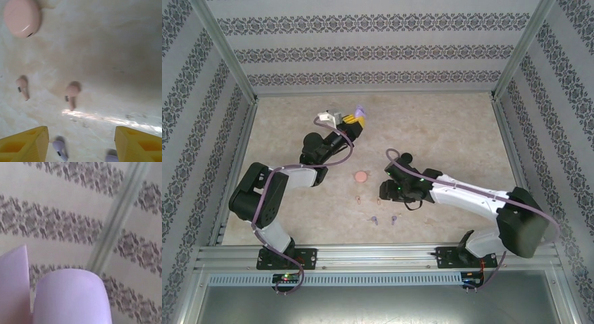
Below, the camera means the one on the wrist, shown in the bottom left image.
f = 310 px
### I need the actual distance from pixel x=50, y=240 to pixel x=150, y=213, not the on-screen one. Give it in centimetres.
27.0 cm.

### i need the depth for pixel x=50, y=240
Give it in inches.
27.0 in.

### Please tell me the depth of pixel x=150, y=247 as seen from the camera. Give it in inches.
30.7 in.

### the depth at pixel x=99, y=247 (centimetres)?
83.8 cm.

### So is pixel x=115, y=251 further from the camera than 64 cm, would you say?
Yep.

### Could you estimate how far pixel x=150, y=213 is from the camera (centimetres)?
78.7 cm.

